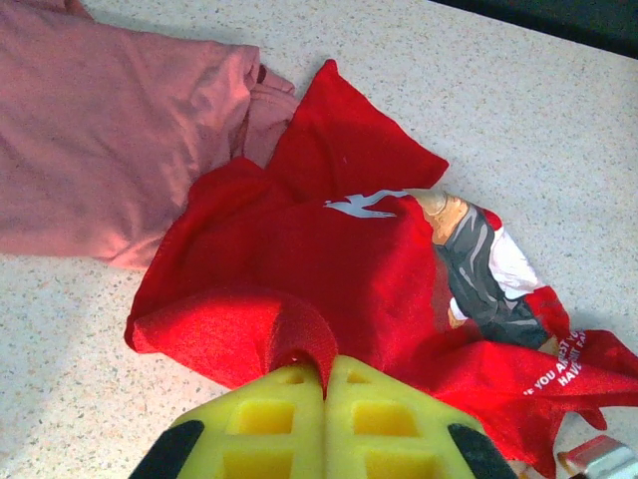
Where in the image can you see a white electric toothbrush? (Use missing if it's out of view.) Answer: missing
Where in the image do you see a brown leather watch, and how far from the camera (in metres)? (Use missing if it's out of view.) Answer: missing
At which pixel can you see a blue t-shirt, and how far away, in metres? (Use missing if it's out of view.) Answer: missing
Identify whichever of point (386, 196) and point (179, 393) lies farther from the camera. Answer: Point (179, 393)
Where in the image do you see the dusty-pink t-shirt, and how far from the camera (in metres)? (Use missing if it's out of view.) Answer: (110, 130), 0.317 meters
